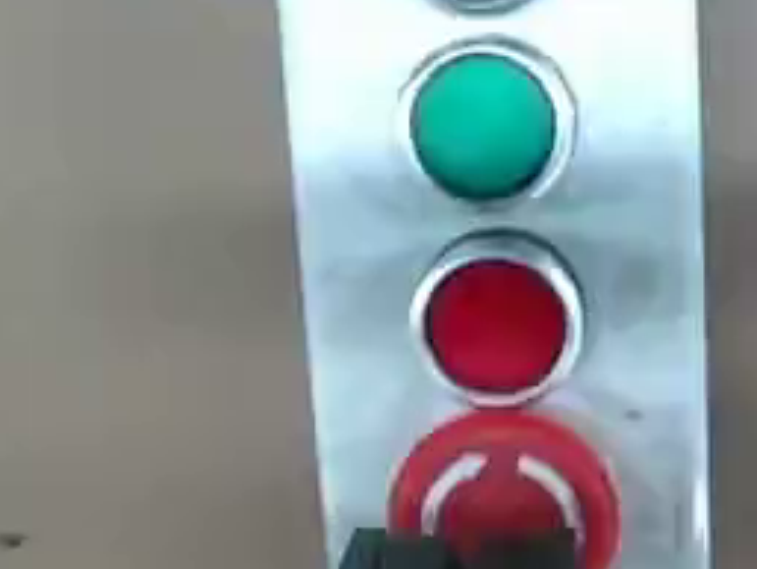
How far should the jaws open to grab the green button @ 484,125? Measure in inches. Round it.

Best guess: 1in.

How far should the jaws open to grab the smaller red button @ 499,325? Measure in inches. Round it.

Best guess: 1in.

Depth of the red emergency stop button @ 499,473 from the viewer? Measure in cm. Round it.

I'd say 19cm.

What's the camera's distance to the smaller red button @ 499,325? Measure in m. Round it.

About 0.19m from the camera.

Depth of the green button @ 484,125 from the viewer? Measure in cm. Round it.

Somewhere near 18cm.

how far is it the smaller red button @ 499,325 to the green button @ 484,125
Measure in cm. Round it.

3cm or so.

